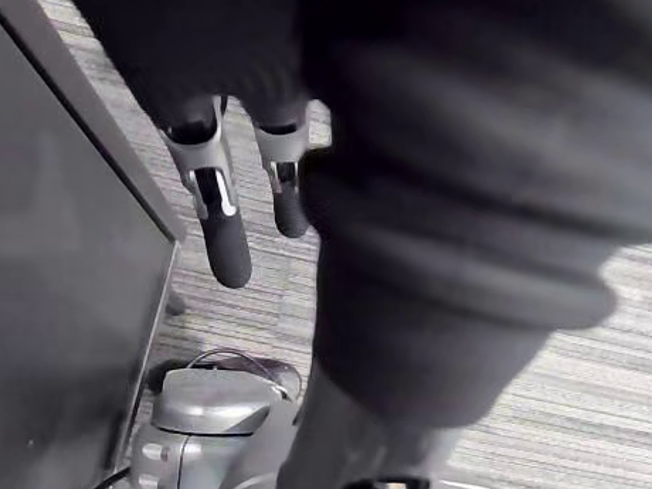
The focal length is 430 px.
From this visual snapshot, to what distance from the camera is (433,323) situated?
59mm

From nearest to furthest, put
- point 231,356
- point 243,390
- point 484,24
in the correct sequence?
point 484,24, point 243,390, point 231,356

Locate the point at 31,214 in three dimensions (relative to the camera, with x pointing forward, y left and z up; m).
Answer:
(0.200, 0.131, 0.013)

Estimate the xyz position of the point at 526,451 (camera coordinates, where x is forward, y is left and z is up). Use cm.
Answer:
(63.8, -31.2, -32.3)

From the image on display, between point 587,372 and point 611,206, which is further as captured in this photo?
point 587,372

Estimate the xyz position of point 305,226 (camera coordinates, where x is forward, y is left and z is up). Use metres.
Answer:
(0.190, 0.009, 0.008)

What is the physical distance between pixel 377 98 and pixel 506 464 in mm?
730

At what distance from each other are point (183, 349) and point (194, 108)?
535 mm

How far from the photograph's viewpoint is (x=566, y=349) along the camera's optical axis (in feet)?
2.215

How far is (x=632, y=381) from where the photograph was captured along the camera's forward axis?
0.676m

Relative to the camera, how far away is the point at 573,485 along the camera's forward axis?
0.637 m

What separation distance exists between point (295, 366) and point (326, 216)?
0.572m

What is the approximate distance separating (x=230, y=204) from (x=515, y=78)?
0.127 metres

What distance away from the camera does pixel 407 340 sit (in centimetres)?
6.1

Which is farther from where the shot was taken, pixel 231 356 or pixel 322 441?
pixel 231 356

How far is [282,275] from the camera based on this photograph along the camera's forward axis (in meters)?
0.625

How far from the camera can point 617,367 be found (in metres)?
0.678

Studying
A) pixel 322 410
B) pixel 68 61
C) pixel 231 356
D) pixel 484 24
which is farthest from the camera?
pixel 231 356

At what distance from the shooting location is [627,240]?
60 mm

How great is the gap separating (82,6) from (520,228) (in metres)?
0.079

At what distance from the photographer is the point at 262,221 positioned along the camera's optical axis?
25.03 inches

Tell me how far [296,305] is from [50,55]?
1.512 ft

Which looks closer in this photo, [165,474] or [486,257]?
[486,257]
